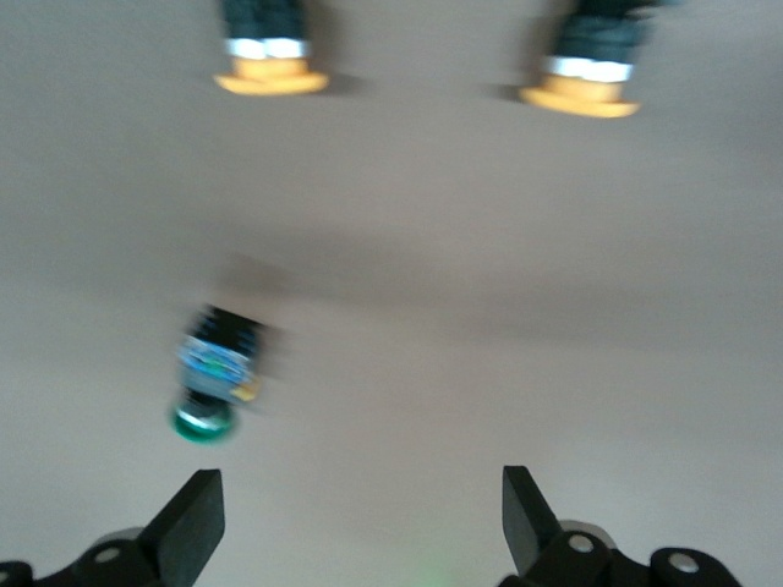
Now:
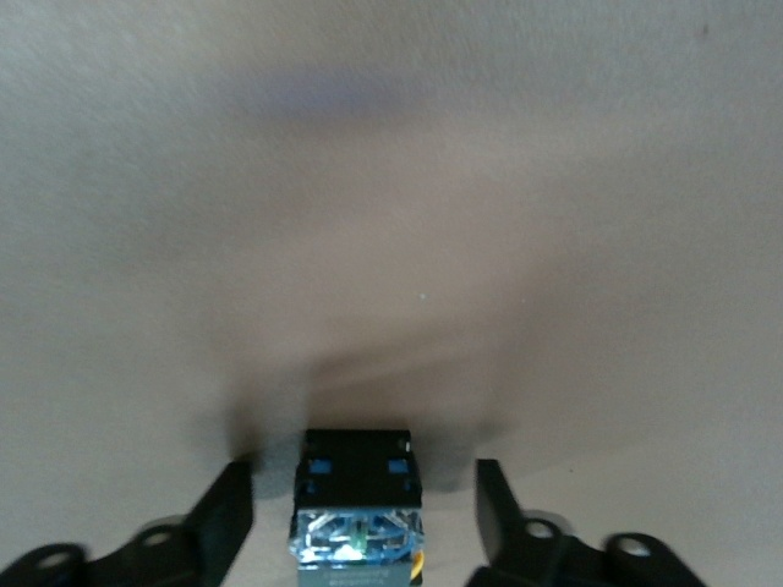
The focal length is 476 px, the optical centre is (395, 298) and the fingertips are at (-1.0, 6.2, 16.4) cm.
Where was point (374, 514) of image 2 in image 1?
[228, 354]
